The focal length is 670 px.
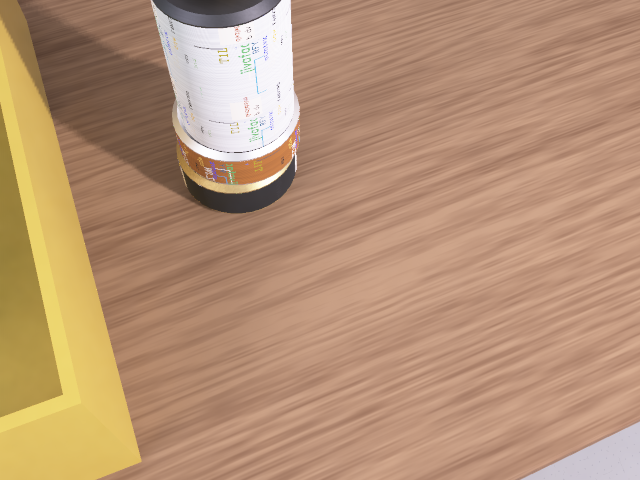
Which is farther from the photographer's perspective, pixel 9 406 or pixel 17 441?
pixel 9 406

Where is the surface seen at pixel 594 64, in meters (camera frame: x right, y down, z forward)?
(0.231, -0.148, 0.563)

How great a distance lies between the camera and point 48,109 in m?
0.524

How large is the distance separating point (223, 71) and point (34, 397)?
0.231 m

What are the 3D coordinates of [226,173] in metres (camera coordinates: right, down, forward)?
(-0.061, -0.044, 0.439)

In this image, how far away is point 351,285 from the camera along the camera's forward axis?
458 mm

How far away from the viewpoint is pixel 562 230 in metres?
0.481

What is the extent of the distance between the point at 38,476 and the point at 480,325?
0.278 metres

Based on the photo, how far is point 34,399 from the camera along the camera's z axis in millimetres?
413

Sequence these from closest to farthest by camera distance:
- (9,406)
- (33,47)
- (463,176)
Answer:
(9,406) < (463,176) < (33,47)

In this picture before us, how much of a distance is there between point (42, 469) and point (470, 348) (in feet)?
0.858

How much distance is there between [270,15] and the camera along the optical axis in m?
0.342

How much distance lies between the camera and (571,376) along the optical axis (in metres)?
0.427

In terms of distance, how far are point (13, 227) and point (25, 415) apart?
22.1 cm

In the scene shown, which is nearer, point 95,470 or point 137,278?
point 95,470

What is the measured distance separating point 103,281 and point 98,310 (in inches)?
1.28

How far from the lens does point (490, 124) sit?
1.737ft

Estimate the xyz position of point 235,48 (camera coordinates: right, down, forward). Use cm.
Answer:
(-4.4, -9.9, 34.6)

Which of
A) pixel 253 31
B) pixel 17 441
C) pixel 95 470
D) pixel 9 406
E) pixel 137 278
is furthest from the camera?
pixel 137 278

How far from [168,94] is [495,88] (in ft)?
0.874

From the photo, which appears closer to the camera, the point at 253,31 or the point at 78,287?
the point at 253,31

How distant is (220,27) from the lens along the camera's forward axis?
33.3 cm

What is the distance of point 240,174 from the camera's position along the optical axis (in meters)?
0.440
